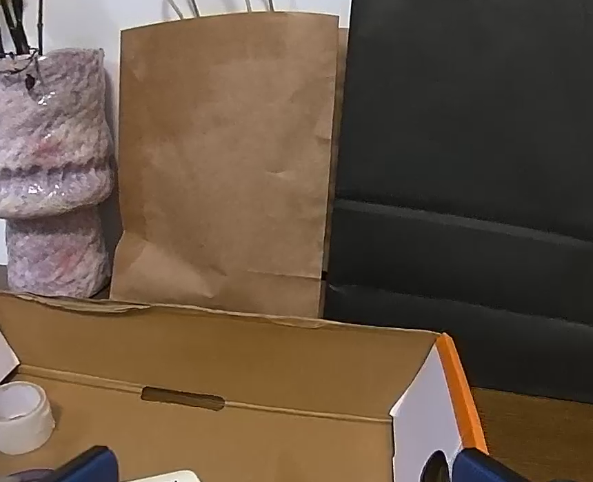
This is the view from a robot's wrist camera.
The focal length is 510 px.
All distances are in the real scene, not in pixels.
The distance of pixel (274,368) from pixel (363,408) is about 0.062 metres.
Pixel (274,368) is at a depth of 0.309 metres.
The depth of pixel (374,8) is 0.316 metres.
The distance of pixel (255,331) from pixel (374,8) is about 0.224 metres.
Seen from the camera, pixel (236,154) lies at a depth of 0.402 metres.
Pixel (288,227) sits 0.403 metres from the camera.
Pixel (236,154) and pixel (480,244) sit about 0.197 metres from each other.
